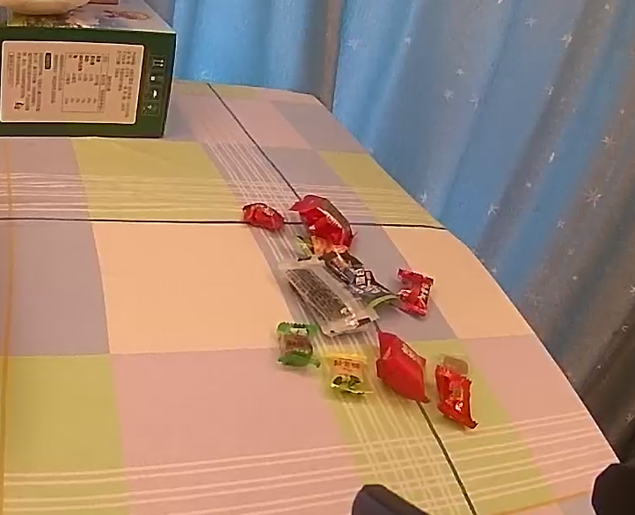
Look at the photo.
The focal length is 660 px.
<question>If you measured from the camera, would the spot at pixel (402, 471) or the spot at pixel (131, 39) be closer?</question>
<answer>The spot at pixel (402, 471).</answer>
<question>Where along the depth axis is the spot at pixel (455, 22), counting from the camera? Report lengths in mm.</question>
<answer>1026 mm.</answer>
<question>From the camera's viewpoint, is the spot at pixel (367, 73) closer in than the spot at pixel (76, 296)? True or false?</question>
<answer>False.</answer>
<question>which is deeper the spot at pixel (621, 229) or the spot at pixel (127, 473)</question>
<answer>The spot at pixel (621, 229).</answer>
